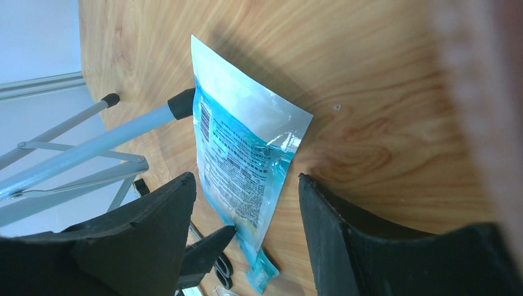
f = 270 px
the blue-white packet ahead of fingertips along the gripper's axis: 26 mm
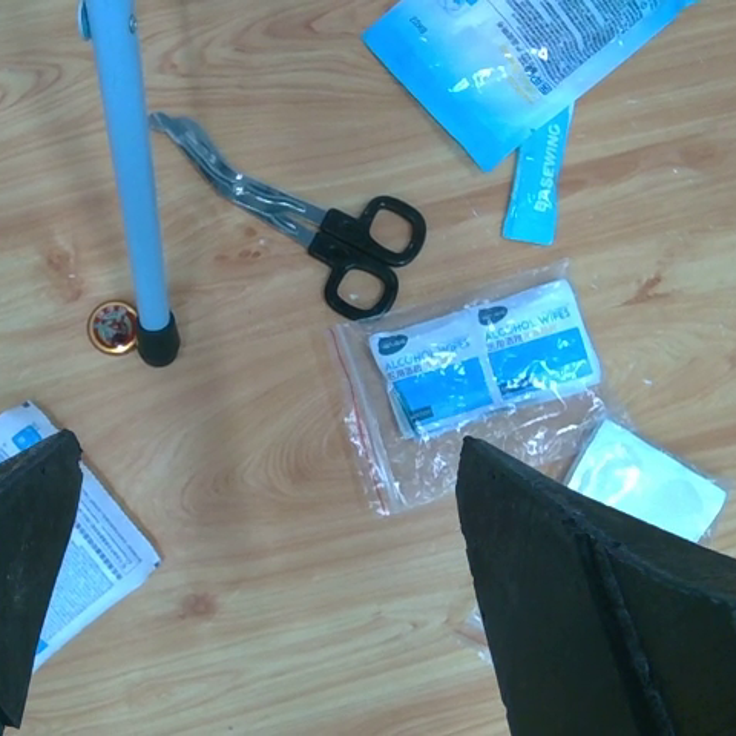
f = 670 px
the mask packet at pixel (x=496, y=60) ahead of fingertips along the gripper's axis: 239 mm
